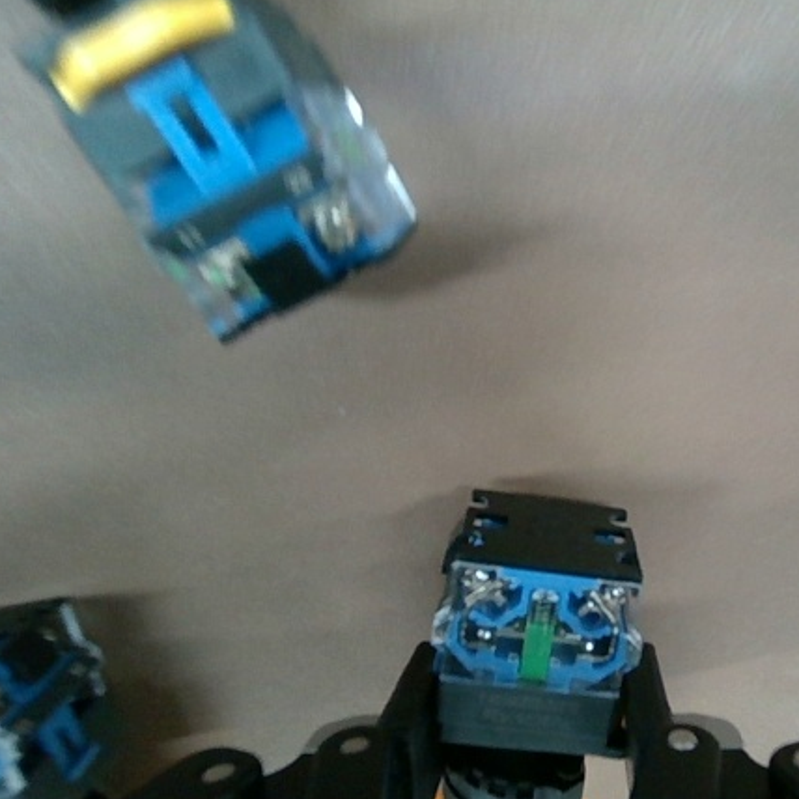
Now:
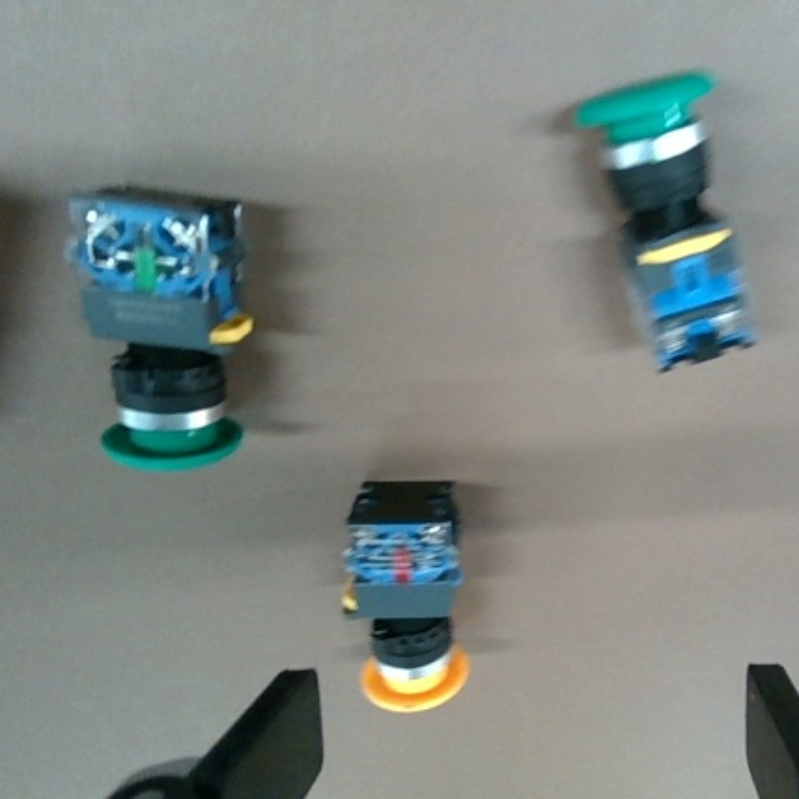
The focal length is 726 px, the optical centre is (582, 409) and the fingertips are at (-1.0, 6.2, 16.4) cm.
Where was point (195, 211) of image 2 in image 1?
out of view
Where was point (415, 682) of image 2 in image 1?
out of view
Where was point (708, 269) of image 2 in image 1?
[218, 108]
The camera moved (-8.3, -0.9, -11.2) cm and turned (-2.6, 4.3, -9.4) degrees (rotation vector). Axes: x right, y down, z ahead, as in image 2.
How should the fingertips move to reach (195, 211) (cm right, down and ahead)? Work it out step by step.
Same point in image 1: out of view, so can't triangulate
Depth ≈ 19.3 cm
Right of the camera = (x - centre x) × depth / focal length = (195 - 582) × 19.3 / 726 = -10.3 cm
Down from the camera = (y - centre y) × depth / focal length = (211 - 409) × 19.3 / 726 = -5.3 cm
From the fingertips = (right, down, depth) - fingertips = (-10.3, -5.3, 19.3) - (-1.0, 6.2, 16.4) = (-9.3, -11.5, 2.9) cm
Between the fingers? no
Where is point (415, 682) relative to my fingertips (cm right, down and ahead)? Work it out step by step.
Same point in image 1: out of view, so can't triangulate
Depth ≈ 26.0 cm
Right of the camera = (x - centre x) × depth / focal length = (415 - 582) × 26.0 / 726 = -6.0 cm
Down from the camera = (y - centre y) × depth / focal length = (682 - 409) × 26.0 / 726 = 9.8 cm
From the fingertips = (right, down, depth) - fingertips = (-6.0, 9.8, 26.0) - (-1.0, 6.2, 16.4) = (-5.0, 3.6, 9.6) cm
Between the fingers? no
